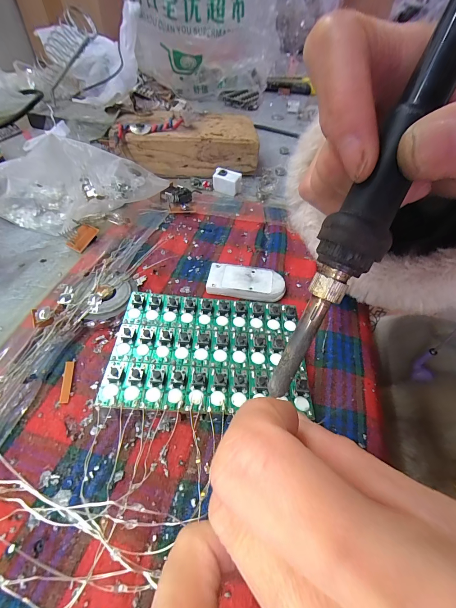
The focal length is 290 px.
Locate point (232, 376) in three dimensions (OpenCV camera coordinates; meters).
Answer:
(0.002, 0.034, 0.136)

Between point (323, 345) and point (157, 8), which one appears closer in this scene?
point (323, 345)

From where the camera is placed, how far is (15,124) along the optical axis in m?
0.341

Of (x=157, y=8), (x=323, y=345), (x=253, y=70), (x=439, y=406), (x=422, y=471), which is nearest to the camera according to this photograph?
(x=323, y=345)

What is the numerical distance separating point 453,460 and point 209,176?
31.6 cm

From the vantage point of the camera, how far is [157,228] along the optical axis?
0.230m

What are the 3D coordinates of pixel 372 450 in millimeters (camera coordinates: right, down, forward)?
(65, 66, 130)

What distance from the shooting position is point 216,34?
1.360 feet

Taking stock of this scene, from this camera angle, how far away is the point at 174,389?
0.129m

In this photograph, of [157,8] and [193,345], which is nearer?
[193,345]

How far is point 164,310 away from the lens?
0.520 feet

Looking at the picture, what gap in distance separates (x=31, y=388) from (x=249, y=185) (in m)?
0.261

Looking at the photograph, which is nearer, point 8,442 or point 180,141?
point 8,442

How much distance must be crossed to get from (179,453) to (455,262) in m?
0.147

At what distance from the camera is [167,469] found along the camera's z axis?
121mm

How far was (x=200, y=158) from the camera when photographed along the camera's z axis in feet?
0.944

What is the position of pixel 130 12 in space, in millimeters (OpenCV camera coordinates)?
(-125, -375, 369)

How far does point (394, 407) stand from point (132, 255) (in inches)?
9.26

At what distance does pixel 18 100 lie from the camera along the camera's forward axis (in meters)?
0.347

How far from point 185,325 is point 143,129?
0.709 ft

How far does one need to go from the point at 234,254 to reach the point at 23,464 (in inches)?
6.72

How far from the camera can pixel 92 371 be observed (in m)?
0.148

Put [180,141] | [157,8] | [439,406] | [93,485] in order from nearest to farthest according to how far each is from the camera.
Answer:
1. [93,485]
2. [439,406]
3. [180,141]
4. [157,8]
